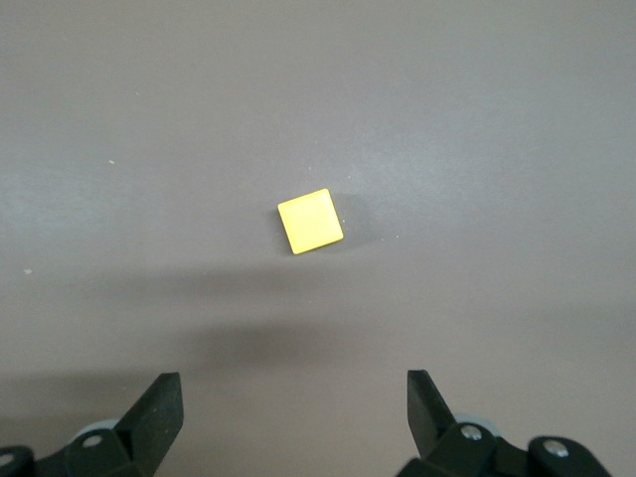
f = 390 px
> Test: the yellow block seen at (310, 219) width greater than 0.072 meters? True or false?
False.
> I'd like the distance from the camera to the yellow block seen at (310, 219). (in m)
0.367
